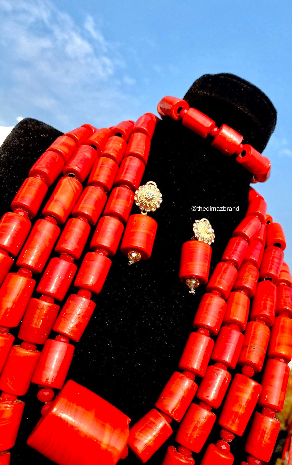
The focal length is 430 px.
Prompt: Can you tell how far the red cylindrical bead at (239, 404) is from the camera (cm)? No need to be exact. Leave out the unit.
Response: 19

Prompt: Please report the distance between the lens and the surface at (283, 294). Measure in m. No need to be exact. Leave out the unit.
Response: 0.23

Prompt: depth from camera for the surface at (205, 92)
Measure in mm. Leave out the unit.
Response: 233

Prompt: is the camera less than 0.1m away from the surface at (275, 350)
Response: No.

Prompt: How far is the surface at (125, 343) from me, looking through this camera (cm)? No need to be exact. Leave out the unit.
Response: 20

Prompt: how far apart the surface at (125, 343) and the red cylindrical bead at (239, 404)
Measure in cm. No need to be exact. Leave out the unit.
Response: 6

